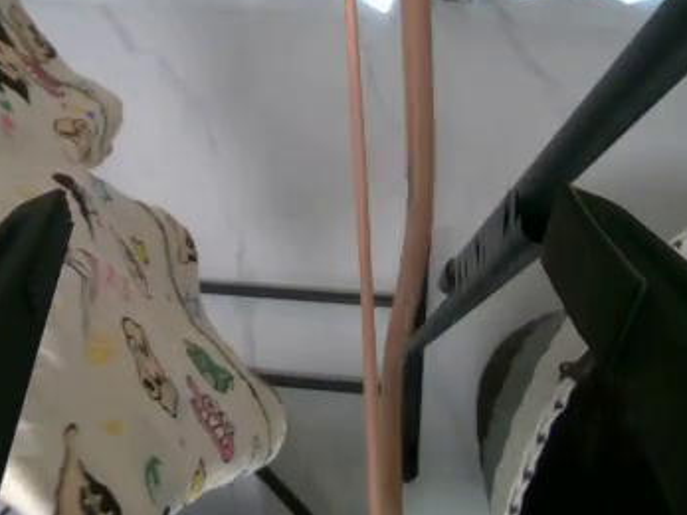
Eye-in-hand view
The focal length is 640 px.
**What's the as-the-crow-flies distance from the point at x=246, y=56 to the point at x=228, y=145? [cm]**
It's about 18.4 cm.

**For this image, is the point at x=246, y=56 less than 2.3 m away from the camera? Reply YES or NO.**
YES

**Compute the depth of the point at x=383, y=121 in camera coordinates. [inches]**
45.9 in.

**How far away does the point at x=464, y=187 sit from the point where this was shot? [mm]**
Roughly 1143 mm from the viewpoint.

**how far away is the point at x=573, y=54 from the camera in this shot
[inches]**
Estimated at 47.0 in.

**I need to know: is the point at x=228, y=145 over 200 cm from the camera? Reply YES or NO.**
NO

